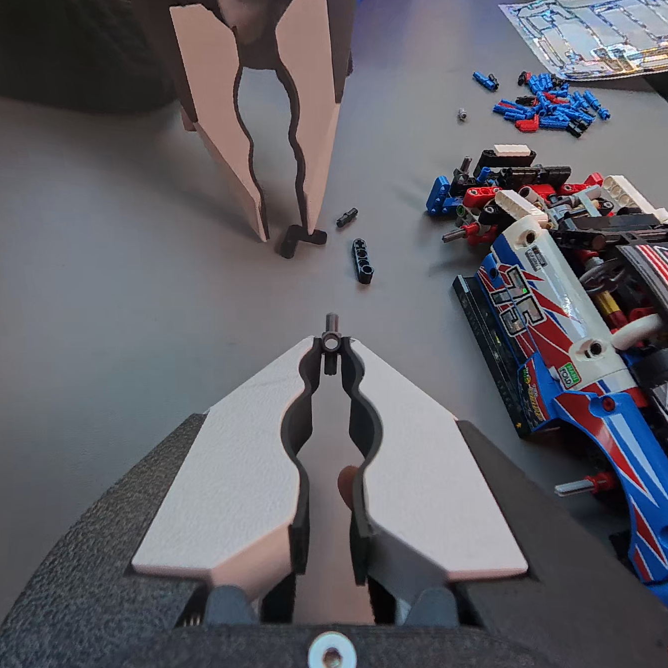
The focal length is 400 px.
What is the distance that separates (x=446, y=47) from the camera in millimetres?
415

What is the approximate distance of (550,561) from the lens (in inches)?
2.39

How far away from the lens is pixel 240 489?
0.242ft

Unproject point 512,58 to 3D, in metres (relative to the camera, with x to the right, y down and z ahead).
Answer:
(0.170, -0.257, 0.419)

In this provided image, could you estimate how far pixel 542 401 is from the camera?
174 mm

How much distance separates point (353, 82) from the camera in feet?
1.166

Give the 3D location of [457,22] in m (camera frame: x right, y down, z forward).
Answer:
(0.125, -0.309, 0.449)

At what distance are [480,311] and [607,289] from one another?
57mm

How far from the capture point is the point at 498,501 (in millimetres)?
71

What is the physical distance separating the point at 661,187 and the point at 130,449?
404mm

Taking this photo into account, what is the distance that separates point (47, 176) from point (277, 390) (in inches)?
9.31

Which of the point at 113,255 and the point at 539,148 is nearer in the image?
the point at 113,255

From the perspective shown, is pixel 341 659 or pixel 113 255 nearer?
pixel 341 659

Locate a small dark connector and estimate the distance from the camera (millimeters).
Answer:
(331, 343), 139 millimeters

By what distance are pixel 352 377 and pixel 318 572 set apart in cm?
8.2

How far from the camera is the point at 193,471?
78 millimetres

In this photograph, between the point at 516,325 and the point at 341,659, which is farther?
the point at 516,325

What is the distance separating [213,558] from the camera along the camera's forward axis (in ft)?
0.200
